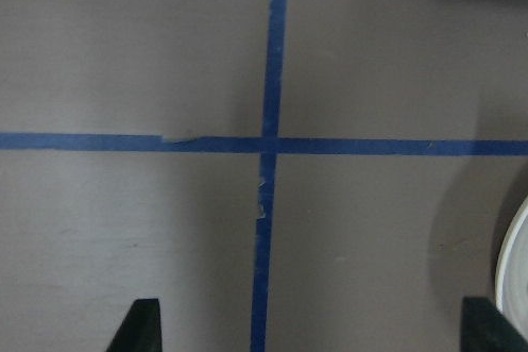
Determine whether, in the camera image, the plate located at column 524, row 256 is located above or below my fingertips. above
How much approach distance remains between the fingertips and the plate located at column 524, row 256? 156 mm
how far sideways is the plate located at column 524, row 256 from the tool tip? right 152 mm
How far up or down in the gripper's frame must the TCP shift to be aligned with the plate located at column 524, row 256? down 40 mm
